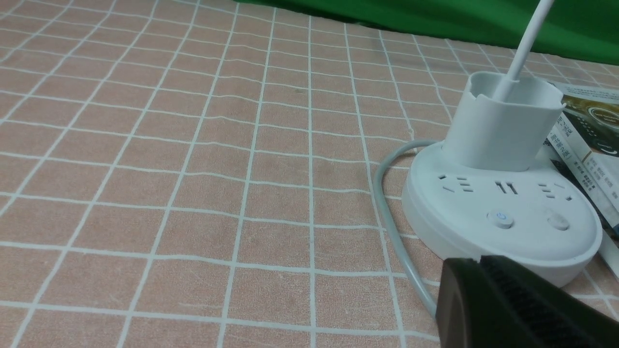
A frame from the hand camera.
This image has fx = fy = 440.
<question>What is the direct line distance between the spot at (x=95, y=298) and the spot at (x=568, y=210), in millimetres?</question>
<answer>313 mm.</answer>
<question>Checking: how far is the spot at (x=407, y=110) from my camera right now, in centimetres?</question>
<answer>45.8 cm.</answer>
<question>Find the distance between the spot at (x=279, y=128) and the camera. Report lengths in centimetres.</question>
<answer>40.5 cm.</answer>
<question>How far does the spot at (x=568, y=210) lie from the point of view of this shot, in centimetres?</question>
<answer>31.0 cm.</answer>
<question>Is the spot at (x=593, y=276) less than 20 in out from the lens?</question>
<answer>Yes.</answer>
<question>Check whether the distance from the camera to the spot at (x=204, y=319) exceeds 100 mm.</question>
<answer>Yes.</answer>
